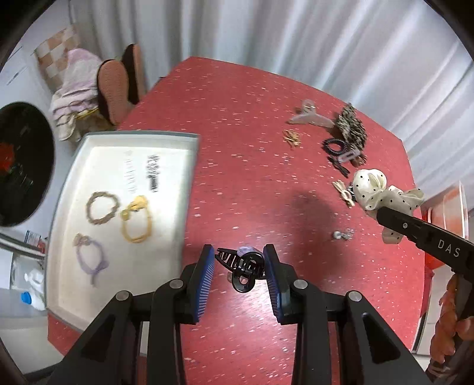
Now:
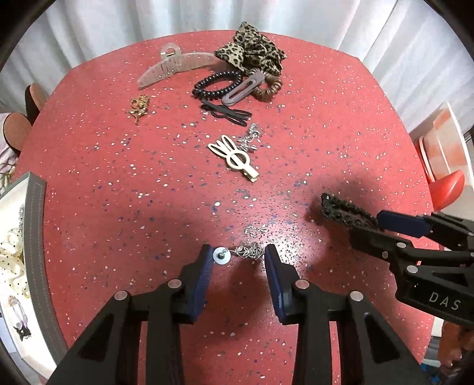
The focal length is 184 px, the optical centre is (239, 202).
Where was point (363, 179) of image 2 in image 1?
hidden
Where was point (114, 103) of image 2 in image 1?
[268, 123]
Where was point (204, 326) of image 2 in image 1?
[322, 275]
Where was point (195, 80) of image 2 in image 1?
[322, 136]
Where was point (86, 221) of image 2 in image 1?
[257, 197]
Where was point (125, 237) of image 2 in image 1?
[289, 216]
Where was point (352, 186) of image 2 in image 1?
hidden
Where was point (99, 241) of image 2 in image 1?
[268, 214]
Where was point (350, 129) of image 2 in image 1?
hidden
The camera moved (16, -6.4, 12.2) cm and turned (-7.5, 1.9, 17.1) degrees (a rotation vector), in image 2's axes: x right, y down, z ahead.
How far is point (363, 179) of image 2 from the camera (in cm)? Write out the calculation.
In image 1: hidden, so can't triangulate
Depth by eye ≈ 17.2 cm
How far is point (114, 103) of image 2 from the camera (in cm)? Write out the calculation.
In image 1: (268, 123)
Lens distortion: too large to triangulate
Depth by eye ≈ 17.8 cm
